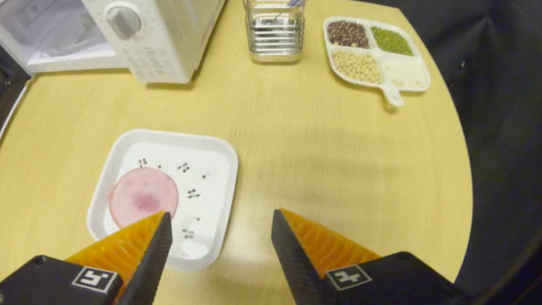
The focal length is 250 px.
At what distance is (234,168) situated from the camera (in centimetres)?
24.9

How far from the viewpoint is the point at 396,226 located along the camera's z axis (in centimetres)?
23.9

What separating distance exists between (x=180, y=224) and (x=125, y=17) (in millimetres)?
239

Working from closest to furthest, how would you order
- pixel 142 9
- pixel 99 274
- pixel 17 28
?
pixel 99 274, pixel 142 9, pixel 17 28

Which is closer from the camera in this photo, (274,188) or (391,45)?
(274,188)

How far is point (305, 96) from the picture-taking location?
0.307m

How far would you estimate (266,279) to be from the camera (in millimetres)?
212

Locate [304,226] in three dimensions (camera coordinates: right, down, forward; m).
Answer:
(0.020, 0.046, 0.129)

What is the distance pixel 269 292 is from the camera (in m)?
0.206

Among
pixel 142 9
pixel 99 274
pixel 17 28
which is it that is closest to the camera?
pixel 99 274

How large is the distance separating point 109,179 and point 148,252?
0.186 metres

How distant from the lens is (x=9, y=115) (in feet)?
0.806

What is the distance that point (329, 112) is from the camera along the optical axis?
0.298 meters

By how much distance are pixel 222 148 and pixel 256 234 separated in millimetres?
109

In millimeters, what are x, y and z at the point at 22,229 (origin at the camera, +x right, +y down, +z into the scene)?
(-332, 148, 189)

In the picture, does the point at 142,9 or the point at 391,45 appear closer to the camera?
the point at 142,9

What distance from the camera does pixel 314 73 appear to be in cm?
32.4

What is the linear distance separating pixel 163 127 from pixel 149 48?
0.366 feet

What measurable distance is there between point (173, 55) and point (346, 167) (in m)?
0.238

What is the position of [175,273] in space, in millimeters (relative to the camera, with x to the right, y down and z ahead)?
(-87, 144, 205)

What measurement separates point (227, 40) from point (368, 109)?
0.807 feet

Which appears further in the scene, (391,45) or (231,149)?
(391,45)

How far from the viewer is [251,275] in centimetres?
21.3
